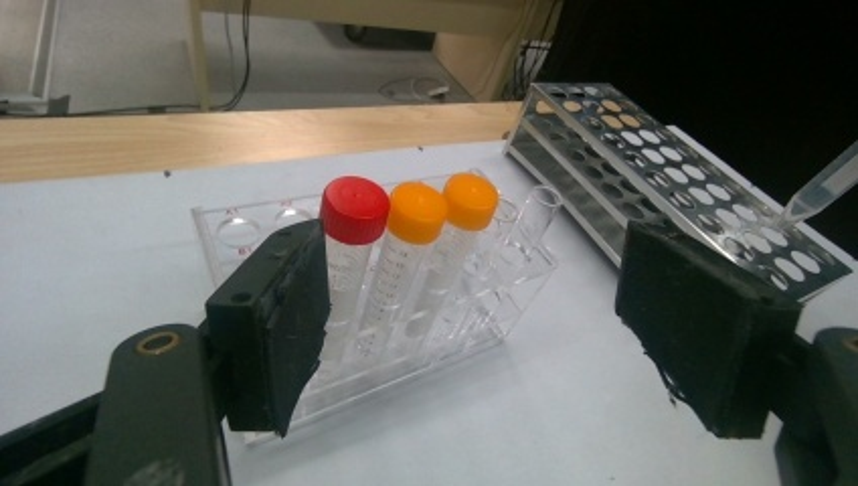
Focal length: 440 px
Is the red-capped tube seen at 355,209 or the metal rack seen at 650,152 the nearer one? The red-capped tube
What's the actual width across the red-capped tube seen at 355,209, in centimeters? ~1.9 cm
